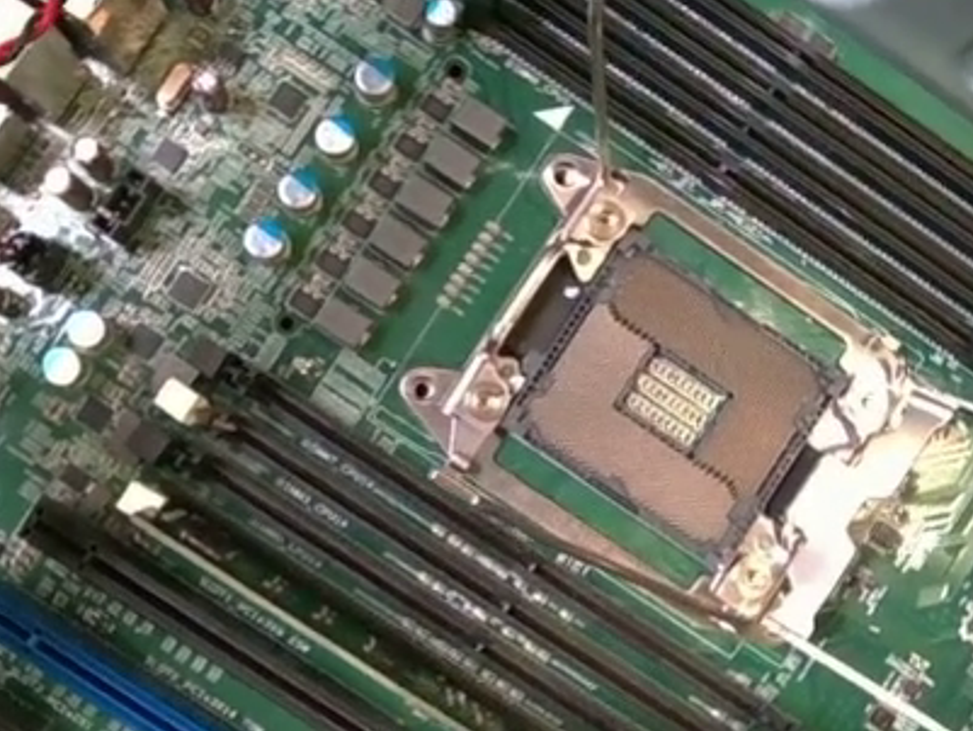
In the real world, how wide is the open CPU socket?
3.4 inches.
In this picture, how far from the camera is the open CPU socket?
8.3 inches.
